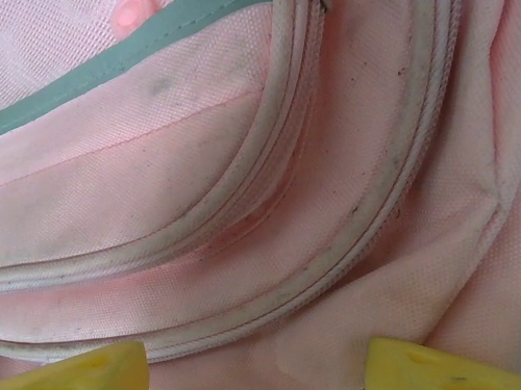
> How close are the fingertips to the pink fabric at (x=469, y=271), distance-wise?
Close to 4.9 cm.
> Is the gap between the fingertips and the pink backpack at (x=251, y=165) smaller than 8 cm?
yes
